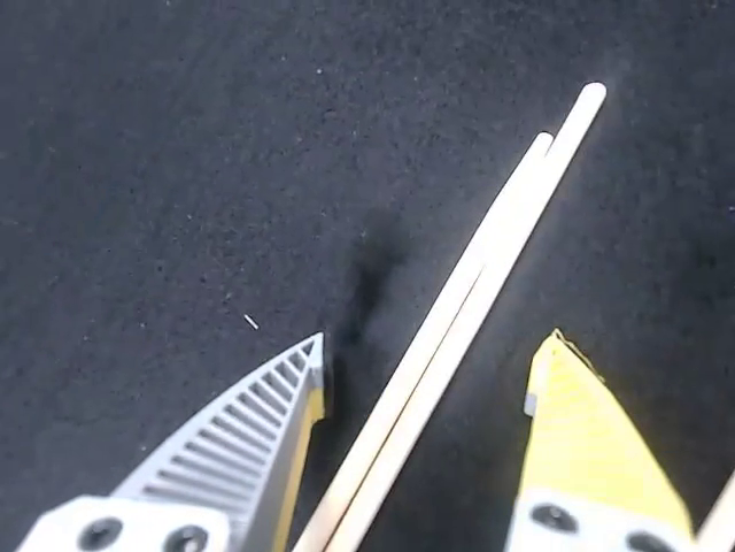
Input: What is the distance between the spot at pixel (596, 512) and the spot at pixel (229, 428), measured point to point? In centimeters, please. Reply in plain English.
Output: Straight-line distance, the spot at pixel (596, 512) to the spot at pixel (229, 428): 6.2 cm.
Input: Estimate how far from the lens the spot at pixel (571, 526) is. In centimeters, please. Reply in plain English.
Output: From where the picture was taken, the spot at pixel (571, 526) is about 7.4 cm away.
Input: Let me know the depth of the spot at pixel (645, 530). In centimeters, please. Reply in plain English.
Output: Seen from the camera, the spot at pixel (645, 530) lies at a depth of 7.3 cm.
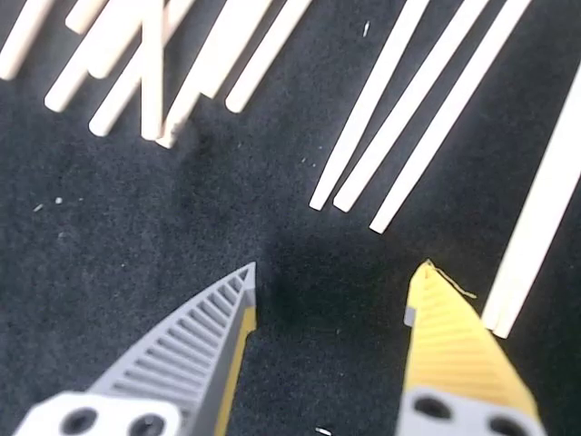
Input: What is the distance between the spot at pixel (176, 386) and the wooden chopsticks at (540, 213), measured point to point? In centimeters, please. Reply in plain English.
Output: Straight-line distance, the spot at pixel (176, 386) to the wooden chopsticks at (540, 213): 11.7 cm.
Input: Estimate how far from the lens the spot at pixel (353, 222) is. In centimeters, please. Reply in plain English.
Output: From where the picture was taken, the spot at pixel (353, 222) is about 13.4 cm away.
Input: Let me know the depth of the wooden chopsticks at (540, 213). In centimeters, please. Reply in plain English.
Output: Seen from the camera, the wooden chopsticks at (540, 213) lies at a depth of 12.9 cm.
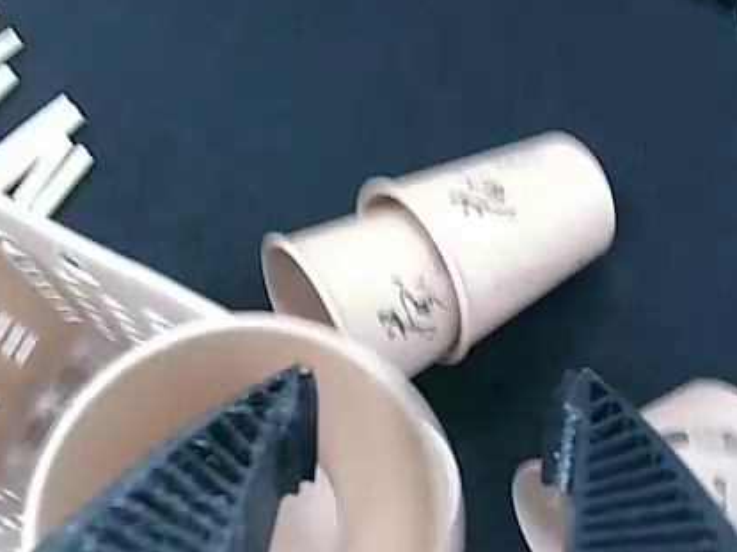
Input: What is the distance between the spot at pixel (109, 73) and the spot at pixel (7, 134), measured point to point? In centimeters, please. Reply in plain English.
Output: Straight-line distance, the spot at pixel (109, 73) to the spot at pixel (7, 134): 4.9 cm.
Input: Estimate how far from the lens the spot at pixel (686, 48) is. In centimeters, please. Reply in plain English.
Output: From where the picture was taken, the spot at pixel (686, 48) is about 38.4 cm away.
Input: Let me know the depth of the spot at pixel (203, 220). In centimeters, please. Reply in plain English.
Output: Seen from the camera, the spot at pixel (203, 220) lies at a depth of 33.6 cm.
